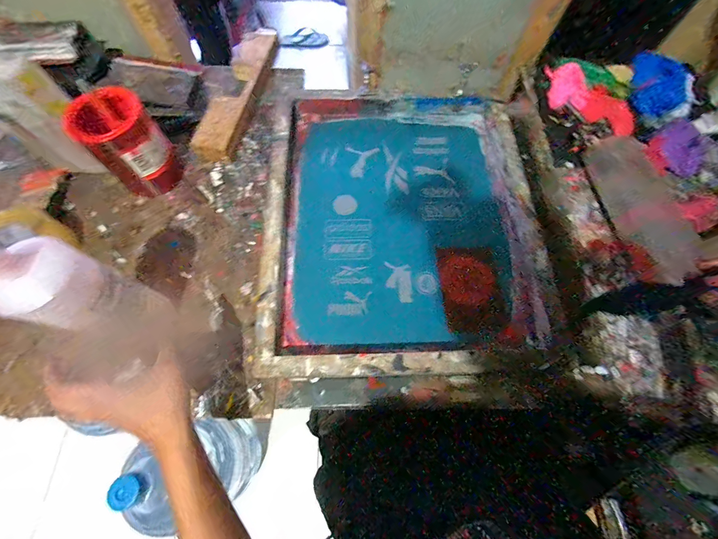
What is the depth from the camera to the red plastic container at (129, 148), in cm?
53.1
